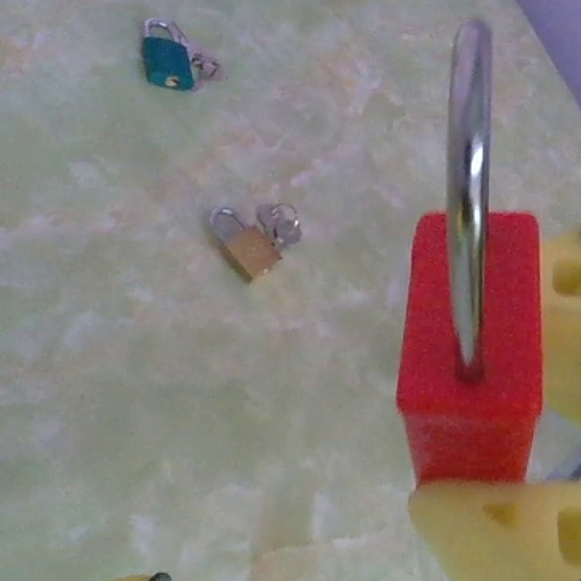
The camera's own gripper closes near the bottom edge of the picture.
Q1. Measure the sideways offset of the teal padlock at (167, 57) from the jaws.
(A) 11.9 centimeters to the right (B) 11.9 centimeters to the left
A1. (B) 11.9 centimeters to the left

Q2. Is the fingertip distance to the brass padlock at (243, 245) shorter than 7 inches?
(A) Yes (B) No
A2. (B) No

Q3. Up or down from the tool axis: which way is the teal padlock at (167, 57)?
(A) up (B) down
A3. (A) up

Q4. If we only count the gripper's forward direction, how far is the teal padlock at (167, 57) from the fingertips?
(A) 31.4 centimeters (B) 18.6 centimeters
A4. (A) 31.4 centimeters

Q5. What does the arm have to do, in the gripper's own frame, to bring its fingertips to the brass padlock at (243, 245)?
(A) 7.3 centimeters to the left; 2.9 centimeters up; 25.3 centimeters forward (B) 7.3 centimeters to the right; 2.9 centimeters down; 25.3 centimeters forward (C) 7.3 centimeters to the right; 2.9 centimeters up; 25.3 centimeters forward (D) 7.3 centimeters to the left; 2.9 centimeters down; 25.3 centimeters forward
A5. (D) 7.3 centimeters to the left; 2.9 centimeters down; 25.3 centimeters forward

